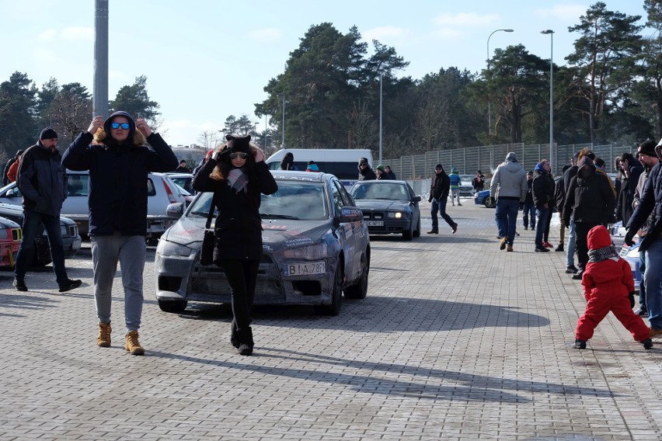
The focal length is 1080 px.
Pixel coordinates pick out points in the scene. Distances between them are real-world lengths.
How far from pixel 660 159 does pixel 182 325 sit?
4737mm

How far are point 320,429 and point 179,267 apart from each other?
4.88 metres

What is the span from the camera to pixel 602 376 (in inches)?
309

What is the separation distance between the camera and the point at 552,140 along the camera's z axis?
58.2m

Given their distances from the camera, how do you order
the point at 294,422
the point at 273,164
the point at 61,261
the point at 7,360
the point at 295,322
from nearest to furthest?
the point at 294,422 → the point at 7,360 → the point at 295,322 → the point at 61,261 → the point at 273,164

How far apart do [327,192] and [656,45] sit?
204 ft

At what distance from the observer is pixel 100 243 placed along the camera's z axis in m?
8.66

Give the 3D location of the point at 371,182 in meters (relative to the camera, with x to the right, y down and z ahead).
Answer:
(0.98, -0.93, 26.42)

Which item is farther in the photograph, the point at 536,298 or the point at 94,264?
the point at 536,298

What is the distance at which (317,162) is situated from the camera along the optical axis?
37.7m

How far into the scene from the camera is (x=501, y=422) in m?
6.27

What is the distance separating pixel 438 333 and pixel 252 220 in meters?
2.42

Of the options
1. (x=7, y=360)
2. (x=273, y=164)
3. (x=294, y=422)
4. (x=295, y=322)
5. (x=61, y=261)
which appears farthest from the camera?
(x=273, y=164)

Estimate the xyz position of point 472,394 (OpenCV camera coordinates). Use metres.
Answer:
(0.94, 1.15, 7.11)

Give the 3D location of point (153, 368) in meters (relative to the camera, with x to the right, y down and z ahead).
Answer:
(-1.31, 1.09, 7.91)

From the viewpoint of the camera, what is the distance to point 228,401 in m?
6.78

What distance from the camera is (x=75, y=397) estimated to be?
6812 millimetres

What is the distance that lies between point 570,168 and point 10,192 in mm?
10015

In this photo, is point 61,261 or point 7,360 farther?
point 61,261

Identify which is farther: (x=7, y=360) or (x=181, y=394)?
(x=7, y=360)

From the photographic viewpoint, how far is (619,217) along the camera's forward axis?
63.3 ft

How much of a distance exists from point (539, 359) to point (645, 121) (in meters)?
67.6

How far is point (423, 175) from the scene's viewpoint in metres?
71.7
